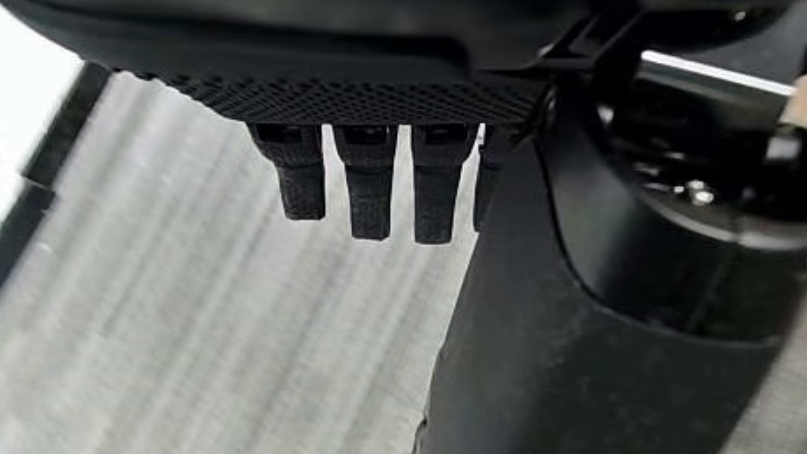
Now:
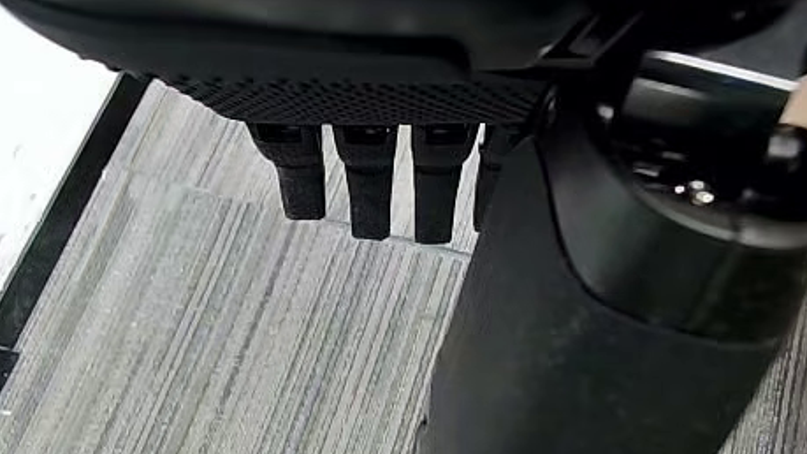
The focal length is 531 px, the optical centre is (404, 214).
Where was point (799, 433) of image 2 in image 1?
hidden
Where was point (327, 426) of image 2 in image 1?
[341, 288]
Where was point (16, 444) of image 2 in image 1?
[54, 276]
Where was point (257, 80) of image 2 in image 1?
on the gripper
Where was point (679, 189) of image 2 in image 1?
on the gripper
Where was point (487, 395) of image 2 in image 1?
on the gripper
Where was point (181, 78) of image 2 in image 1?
on the gripper
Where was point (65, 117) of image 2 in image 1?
out of view
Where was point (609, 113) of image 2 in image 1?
on the gripper
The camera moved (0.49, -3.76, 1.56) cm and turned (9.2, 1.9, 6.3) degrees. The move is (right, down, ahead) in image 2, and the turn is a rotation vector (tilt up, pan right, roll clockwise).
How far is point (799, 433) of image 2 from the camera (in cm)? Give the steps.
In image 1: hidden, so can't triangulate
Depth ≈ 47.9 cm
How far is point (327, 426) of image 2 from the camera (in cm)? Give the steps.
In image 1: (341, 288)
Lens distortion: small
Corrected for the turn = (341, 288) rotated by (-9.2, -1.9, -6.3) degrees = (334, 386)
Shift in y = 386 − 426 = -40 px
Pixels from centre = 386 − 214 = 172 px
Depth = (focal length × move down − pixels from centre × move ahead) / shift = (531 × (-3.76) − 172 × 1.56) / (-40) = (-1996.56 − 268.32) / (-40) = -2264.88 / (-40) = 56.6 cm
